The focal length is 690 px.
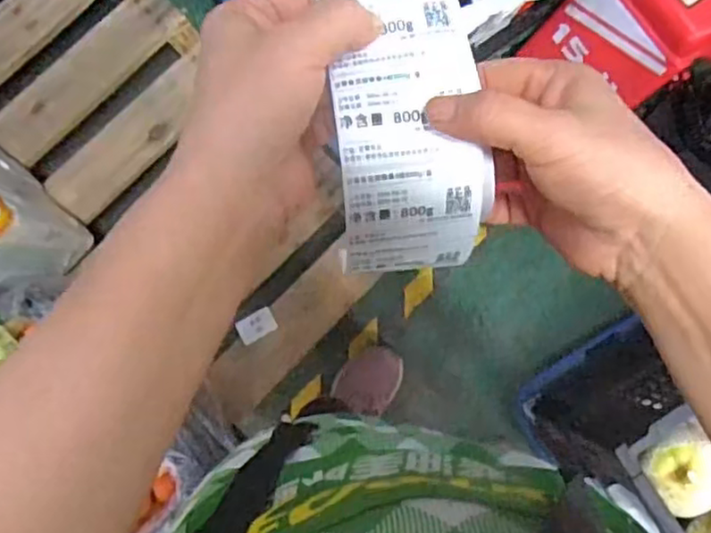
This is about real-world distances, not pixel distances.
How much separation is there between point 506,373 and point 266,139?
3.590 feet

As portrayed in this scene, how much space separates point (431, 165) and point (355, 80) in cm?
4.8

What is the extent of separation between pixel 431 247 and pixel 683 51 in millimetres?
656

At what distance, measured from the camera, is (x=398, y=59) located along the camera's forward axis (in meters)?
0.292

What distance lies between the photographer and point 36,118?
119.6 cm

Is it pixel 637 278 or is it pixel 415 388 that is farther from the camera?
pixel 415 388

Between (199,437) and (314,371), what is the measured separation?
28.1 centimetres

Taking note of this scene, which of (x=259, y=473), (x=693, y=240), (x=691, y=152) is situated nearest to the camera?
(x=693, y=240)

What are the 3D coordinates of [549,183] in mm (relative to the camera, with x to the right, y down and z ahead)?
(74, -32, 258)

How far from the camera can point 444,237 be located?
1.041 ft

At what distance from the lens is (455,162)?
292 millimetres

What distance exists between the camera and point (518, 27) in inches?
36.13

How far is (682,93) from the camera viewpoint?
3.214ft

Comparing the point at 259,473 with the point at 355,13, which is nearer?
the point at 355,13

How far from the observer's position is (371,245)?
0.313 meters

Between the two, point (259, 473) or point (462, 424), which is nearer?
point (259, 473)

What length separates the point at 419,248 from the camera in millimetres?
321

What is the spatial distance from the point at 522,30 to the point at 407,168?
72.4 cm

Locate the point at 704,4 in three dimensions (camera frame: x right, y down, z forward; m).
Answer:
(0.412, -0.310, 0.783)

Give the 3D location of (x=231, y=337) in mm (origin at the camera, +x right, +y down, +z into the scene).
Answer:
(-200, 116, 1156)

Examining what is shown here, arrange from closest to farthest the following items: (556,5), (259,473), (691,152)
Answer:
(259,473) < (556,5) < (691,152)

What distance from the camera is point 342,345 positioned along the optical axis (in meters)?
1.248

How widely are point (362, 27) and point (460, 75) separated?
0.046m
